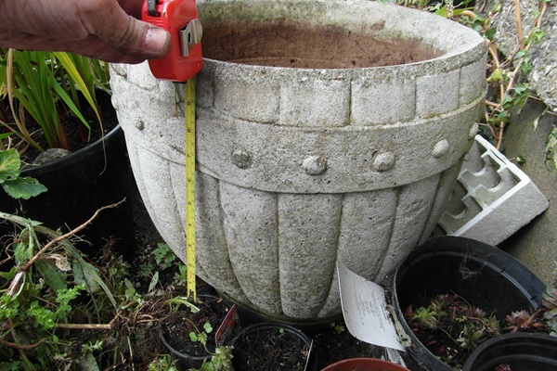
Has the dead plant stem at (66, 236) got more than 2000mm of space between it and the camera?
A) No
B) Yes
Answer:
A
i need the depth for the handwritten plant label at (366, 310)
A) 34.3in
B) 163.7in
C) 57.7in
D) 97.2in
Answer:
A
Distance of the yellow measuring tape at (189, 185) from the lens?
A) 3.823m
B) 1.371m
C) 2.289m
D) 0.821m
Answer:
D
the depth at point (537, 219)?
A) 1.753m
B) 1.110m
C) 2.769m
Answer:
B
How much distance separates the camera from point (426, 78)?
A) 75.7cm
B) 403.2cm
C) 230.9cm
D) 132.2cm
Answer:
A
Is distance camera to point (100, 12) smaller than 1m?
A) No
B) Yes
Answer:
B
